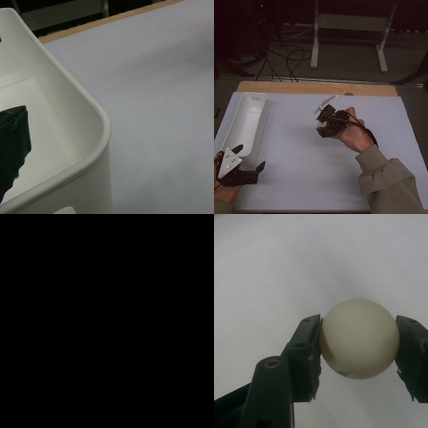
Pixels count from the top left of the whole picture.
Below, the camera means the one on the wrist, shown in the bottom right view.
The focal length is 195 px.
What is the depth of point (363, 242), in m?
0.277
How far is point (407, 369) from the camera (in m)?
0.085
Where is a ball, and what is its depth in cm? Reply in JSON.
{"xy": [359, 338], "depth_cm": 8.7}
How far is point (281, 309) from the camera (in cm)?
23.6
